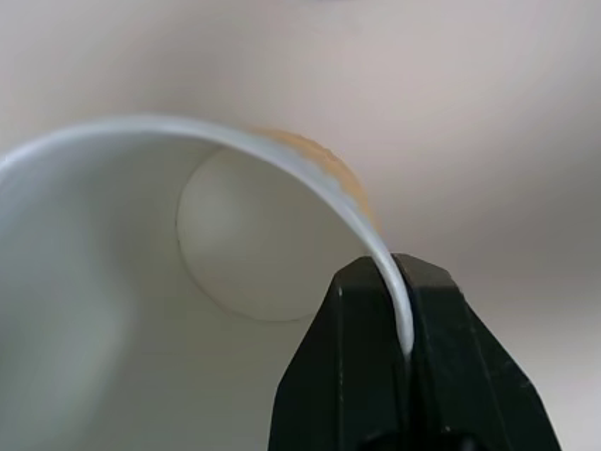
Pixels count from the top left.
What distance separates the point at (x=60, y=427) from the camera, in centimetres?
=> 8.7 centimetres
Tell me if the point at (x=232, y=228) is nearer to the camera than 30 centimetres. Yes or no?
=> yes
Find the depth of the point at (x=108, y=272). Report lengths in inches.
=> 4.6 inches
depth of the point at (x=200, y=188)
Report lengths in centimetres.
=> 14.5 centimetres
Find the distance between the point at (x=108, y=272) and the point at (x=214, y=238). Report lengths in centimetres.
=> 3.7 centimetres
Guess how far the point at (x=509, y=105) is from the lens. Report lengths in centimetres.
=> 22.0 centimetres
